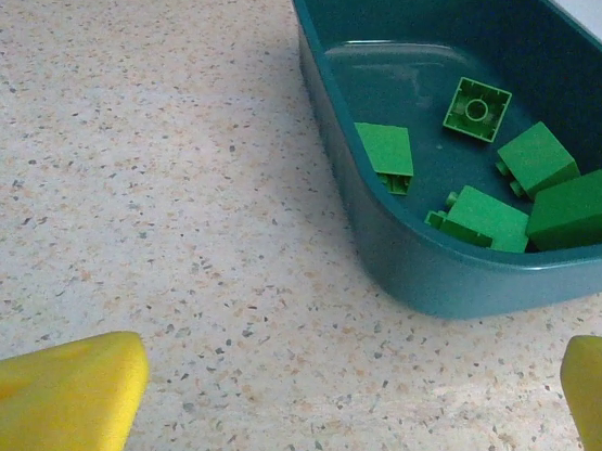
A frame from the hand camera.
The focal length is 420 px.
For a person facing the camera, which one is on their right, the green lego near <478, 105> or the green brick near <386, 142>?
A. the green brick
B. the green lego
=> A. the green brick
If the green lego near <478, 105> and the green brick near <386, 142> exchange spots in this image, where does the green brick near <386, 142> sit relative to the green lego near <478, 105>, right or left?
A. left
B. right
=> B. right
